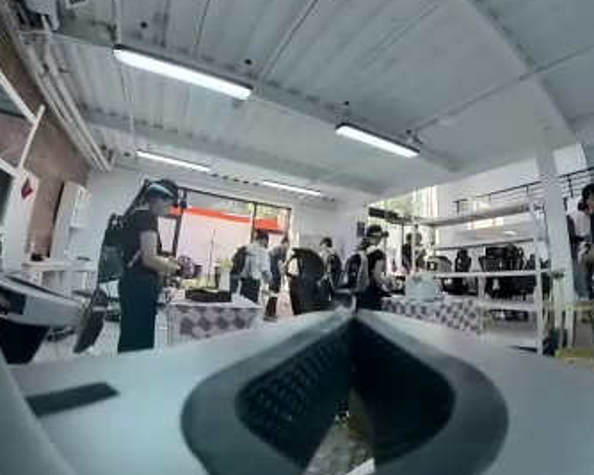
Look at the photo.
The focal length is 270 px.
Compute the depth of the spot at [305, 255] in camera coordinates. I need it in m. Just the number.
=> 1.41
How far off is the spot at [393, 308] from whoever took this picture in m? Just the number.
=> 2.64
Depth check: which is nearer the camera, the spot at [308, 299] or the spot at [361, 50]?
=> spot at [308, 299]
What depth does the camera see the spot at [351, 72] at in m? Just the number.
=> 2.18
Say whether the spot at [226, 146] is located less than 10 meters from the camera that shot this.
=> yes
